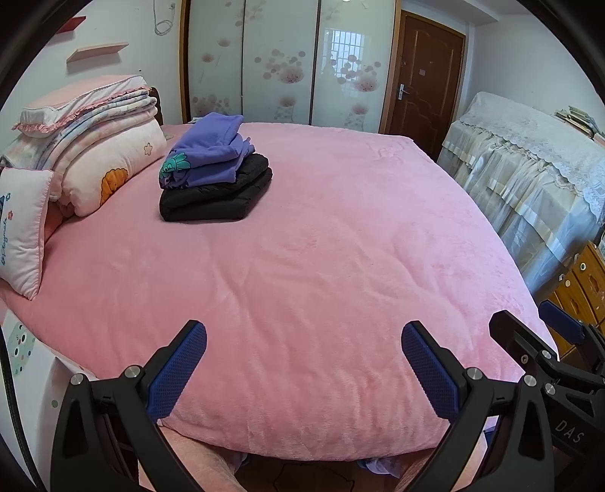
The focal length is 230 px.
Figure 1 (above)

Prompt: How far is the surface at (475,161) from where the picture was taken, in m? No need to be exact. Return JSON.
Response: {"value_m": 1.1}

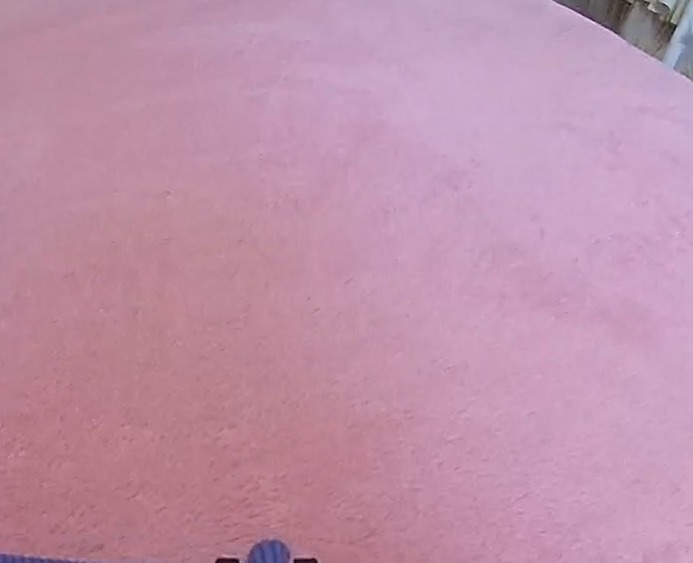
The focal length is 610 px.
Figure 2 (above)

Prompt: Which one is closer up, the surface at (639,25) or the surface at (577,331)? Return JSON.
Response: {"value": "surface at (577,331)"}

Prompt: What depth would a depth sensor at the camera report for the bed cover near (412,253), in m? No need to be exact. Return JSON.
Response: {"value_m": 0.2}

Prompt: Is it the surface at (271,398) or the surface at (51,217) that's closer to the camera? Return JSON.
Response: {"value": "surface at (271,398)"}

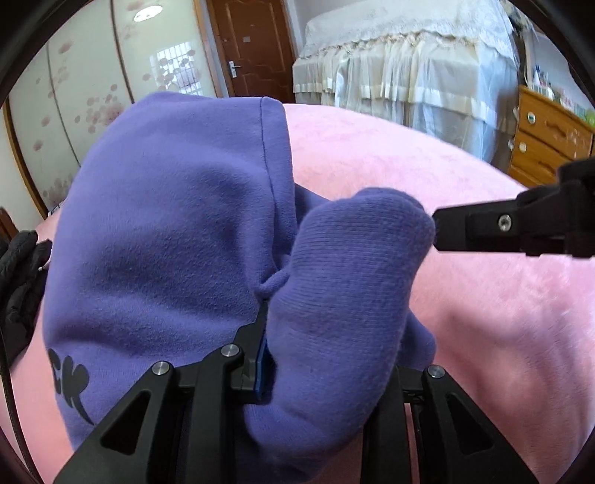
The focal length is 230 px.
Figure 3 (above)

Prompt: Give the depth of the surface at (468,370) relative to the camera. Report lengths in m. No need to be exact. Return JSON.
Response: {"value_m": 0.1}

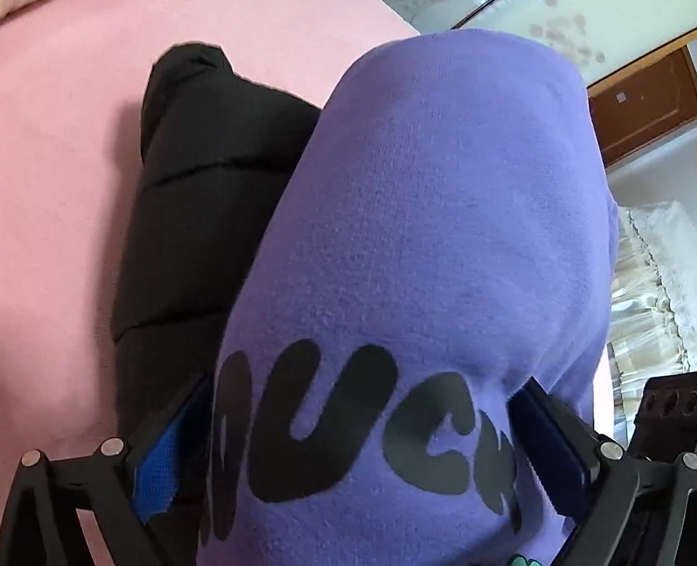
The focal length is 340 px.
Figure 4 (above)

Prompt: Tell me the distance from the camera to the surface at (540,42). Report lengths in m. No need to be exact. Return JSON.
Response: {"value_m": 1.2}

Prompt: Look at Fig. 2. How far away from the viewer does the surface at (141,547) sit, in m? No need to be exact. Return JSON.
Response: {"value_m": 0.1}

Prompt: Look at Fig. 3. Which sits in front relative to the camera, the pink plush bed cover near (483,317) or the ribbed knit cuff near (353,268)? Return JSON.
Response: {"value": "ribbed knit cuff"}

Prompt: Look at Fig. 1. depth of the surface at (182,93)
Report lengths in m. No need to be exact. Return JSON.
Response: {"value_m": 1.8}

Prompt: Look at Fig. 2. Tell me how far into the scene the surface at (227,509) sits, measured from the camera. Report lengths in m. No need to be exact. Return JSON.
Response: {"value_m": 0.1}

